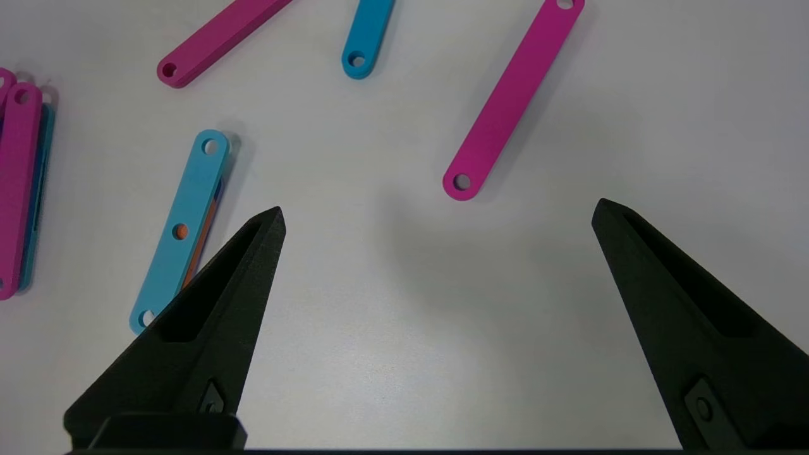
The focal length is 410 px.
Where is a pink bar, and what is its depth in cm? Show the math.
Position in the image: (532, 60)
Opposite edges: (495, 86), (528, 104)
Apparent span = sqrt((528 - 495)**2 + (104 - 86)**2) = 38 px
Physical span ~ 2.0 cm
Distance = focal length * physical span / apparent span = 410 * 2.0 / 38 = 21.6 cm
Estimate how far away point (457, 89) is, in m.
0.23
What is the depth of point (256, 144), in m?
0.24
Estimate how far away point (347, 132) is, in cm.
23.4
